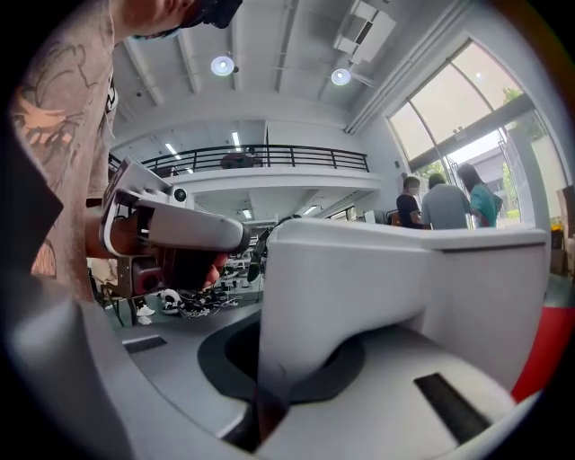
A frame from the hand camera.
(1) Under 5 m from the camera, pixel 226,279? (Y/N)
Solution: Y
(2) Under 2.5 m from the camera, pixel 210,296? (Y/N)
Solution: Y
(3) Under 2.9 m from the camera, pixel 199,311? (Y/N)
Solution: Y
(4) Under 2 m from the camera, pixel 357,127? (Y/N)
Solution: N
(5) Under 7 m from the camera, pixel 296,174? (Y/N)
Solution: Y
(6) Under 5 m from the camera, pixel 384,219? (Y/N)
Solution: Y
